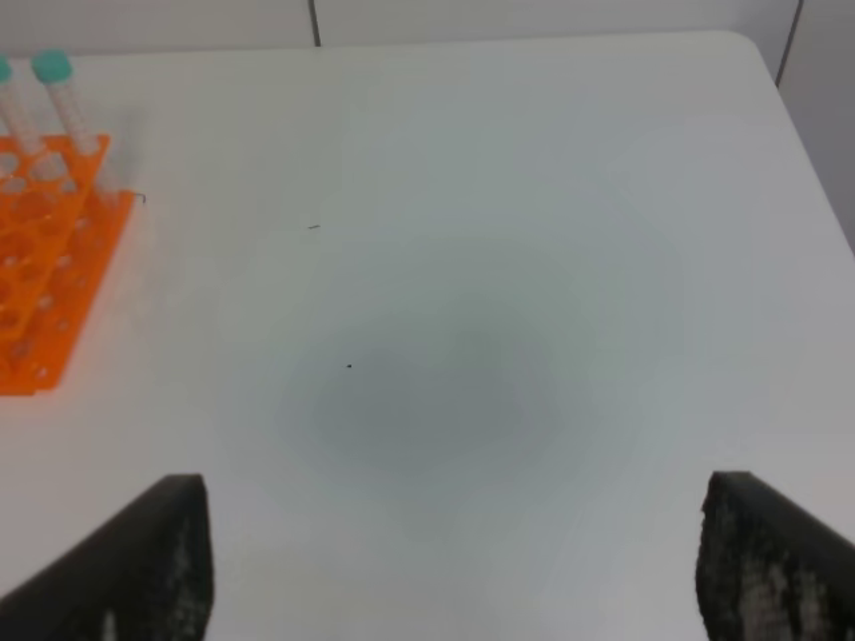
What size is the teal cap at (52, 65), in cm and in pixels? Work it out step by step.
Real span: about 2.1 cm
Edges: (34, 70), (70, 61)
Apparent span = sqrt((70 - 34)^2 + (70 - 61)^2) = 37 px
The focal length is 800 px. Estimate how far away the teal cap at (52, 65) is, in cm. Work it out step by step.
Depth = focal length * real span / apparent span = 800 * 2.1 / 37 = 45.4 cm
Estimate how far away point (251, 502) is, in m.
0.414
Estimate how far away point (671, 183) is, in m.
0.560
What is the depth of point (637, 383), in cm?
45.1
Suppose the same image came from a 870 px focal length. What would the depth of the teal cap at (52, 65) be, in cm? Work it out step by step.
Depth = focal length * real span / apparent span = 870 * 2.1 / 37 = 49.4 cm
